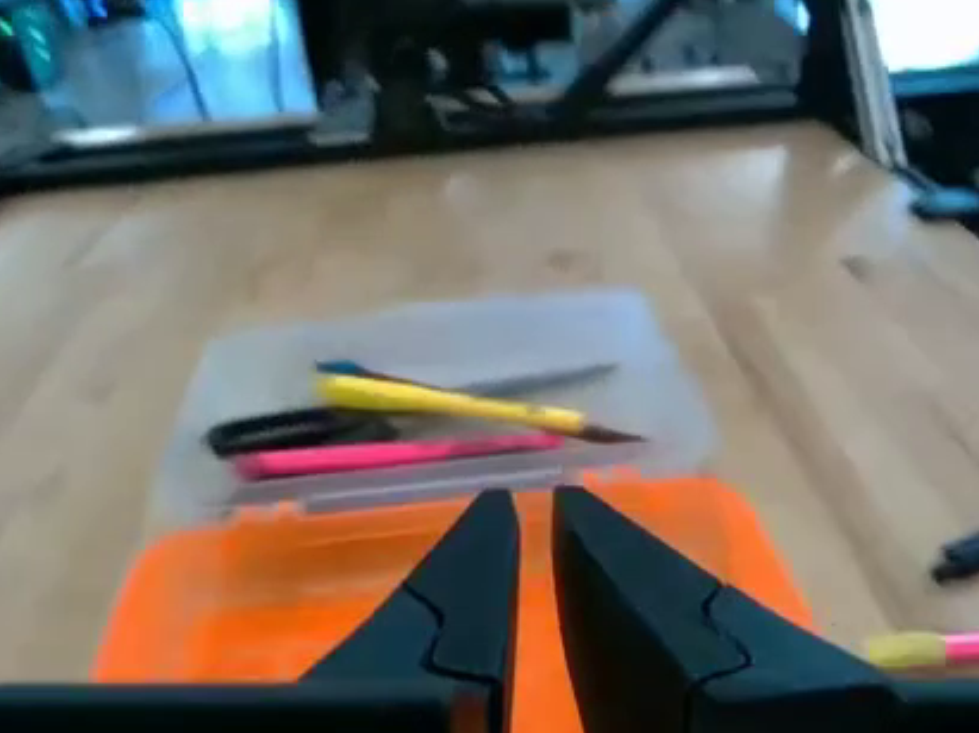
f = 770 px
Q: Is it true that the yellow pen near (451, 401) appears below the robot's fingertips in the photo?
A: No.
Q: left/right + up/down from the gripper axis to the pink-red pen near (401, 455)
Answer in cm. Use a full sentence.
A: It's 3.4 centimetres to the left and 8.7 centimetres down in the gripper's frame.
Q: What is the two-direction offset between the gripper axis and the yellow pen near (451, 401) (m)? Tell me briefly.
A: Go 0.013 metres to the left and 0.076 metres down.
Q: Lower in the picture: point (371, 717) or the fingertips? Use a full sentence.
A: Point (371, 717) is lower in the picture.
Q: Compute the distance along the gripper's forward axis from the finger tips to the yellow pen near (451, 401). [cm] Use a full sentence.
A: The approach-axis offset between the TCP and the yellow pen near (451, 401) is 23.4 centimetres.
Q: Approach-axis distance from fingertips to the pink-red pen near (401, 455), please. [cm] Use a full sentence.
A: Only counting the approach direction, the pink-red pen near (401, 455) is forward of the fingertip plane by 19.9 centimetres.
